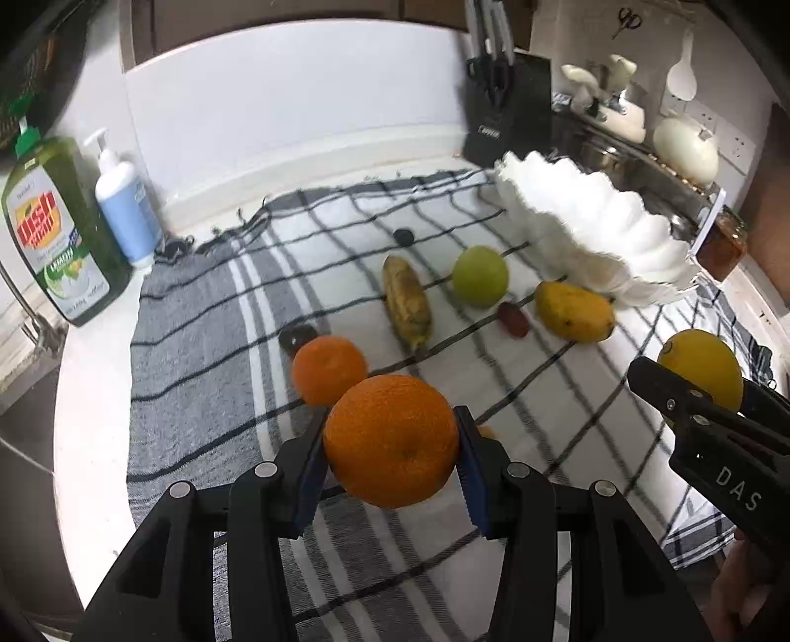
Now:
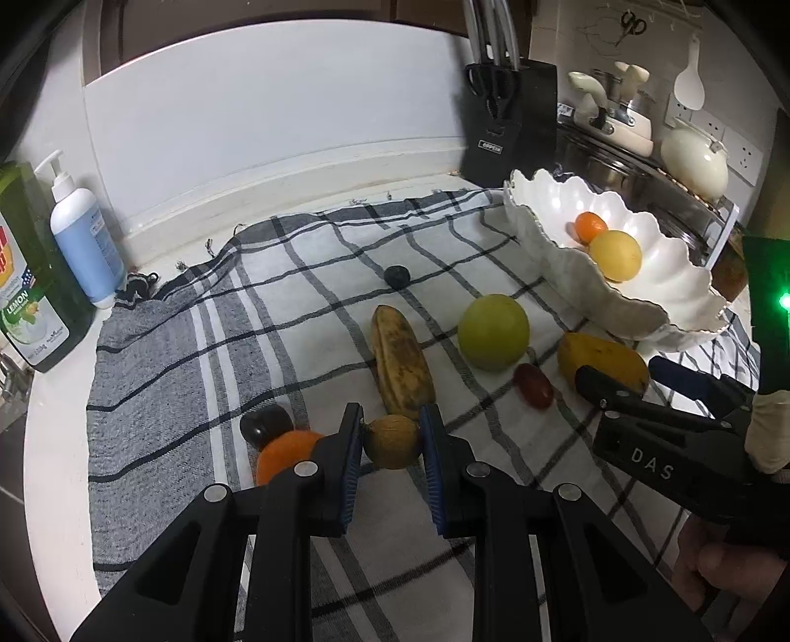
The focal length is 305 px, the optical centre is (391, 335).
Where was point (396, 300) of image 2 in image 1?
[403, 253]
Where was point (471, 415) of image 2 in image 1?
[460, 336]
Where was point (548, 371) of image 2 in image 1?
[528, 312]
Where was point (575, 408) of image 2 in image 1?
[550, 342]
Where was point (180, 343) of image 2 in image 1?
[221, 289]
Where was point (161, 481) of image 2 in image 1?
[203, 394]
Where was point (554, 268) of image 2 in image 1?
[533, 231]
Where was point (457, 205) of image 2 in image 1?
[457, 182]
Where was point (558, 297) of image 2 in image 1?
[540, 257]
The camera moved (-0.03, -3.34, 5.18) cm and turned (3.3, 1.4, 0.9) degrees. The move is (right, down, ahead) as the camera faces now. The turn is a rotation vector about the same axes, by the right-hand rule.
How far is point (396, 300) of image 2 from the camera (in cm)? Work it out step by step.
In image 1: (403, 253)
Lens distortion: small
Without the rotation = (403, 253) rotated by (-3.3, -1.4, -0.9) degrees = (394, 271)
Shift in y = 271 − 300 = -29 px
Pixels from centre = 271 − 335 = -64 px
Depth = (focal length × move down − pixels from centre × move ahead) ÷ shift = (305 × (-3.34) − (-64) × 5.18) ÷ (-29) = (-1018.7 − (-331.52)) ÷ (-29) = -687.18 ÷ (-29) = 23.7 cm
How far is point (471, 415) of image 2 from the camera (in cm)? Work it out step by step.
In image 1: (460, 336)
Lens distortion: small
Without the rotation = (460, 336) rotated by (-3.3, -1.4, -0.9) degrees = (452, 353)
Shift in y = 353 − 415 = -62 px
Pixels from centre = 353 − 335 = 18 px
Depth = (focal length × move down − pixels from centre × move ahead) ÷ shift = (305 × (-3.34) − 18 × 5.18) ÷ (-62) = (-1018.7 − 93.24) ÷ (-62) = -1111.94 ÷ (-62) = 17.9 cm
